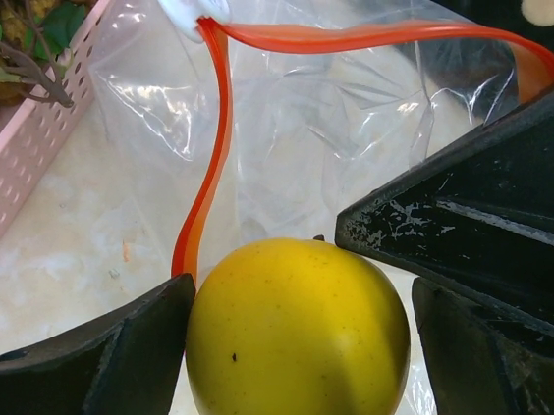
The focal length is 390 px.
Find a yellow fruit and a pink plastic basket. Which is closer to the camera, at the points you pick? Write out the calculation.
Yellow fruit: pixel (298, 353), depth ≈ 10.3 cm
Pink plastic basket: pixel (20, 152), depth ≈ 22.3 cm
Depths: 10.3 < 22.3
Answer: yellow fruit
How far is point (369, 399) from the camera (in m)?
0.103
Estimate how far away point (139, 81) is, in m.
0.314
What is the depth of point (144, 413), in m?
0.104
